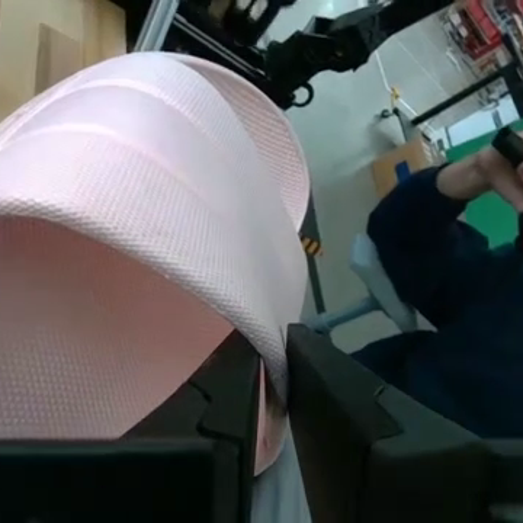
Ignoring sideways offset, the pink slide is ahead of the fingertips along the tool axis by 3.1 cm.
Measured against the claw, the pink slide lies left.
